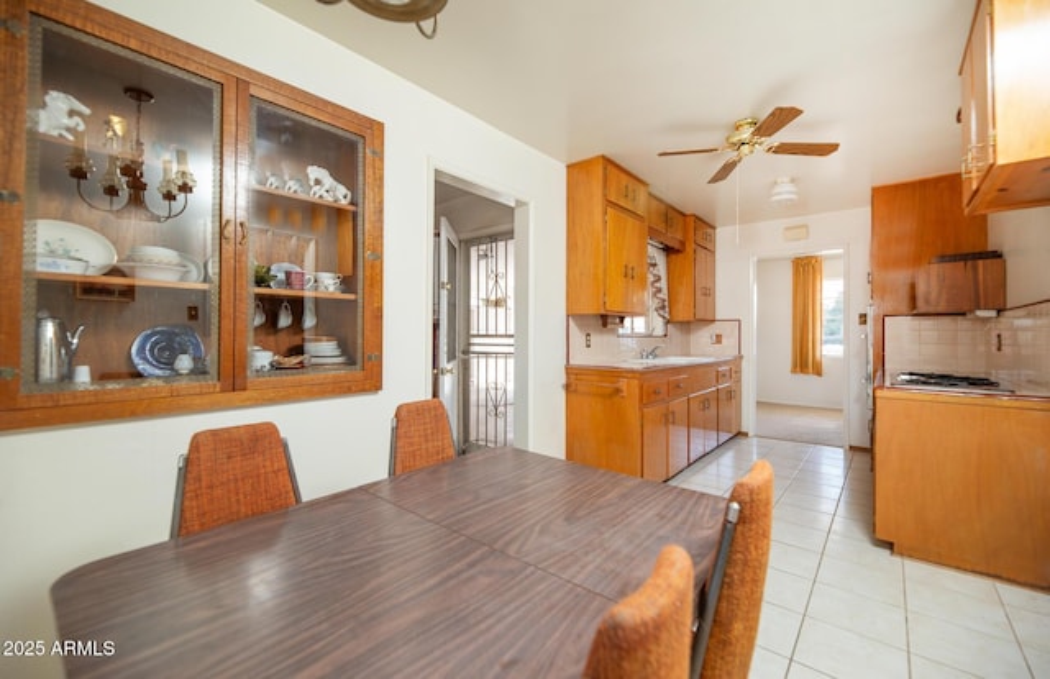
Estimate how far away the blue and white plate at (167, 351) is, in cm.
146.0
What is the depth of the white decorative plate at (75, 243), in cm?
129.1
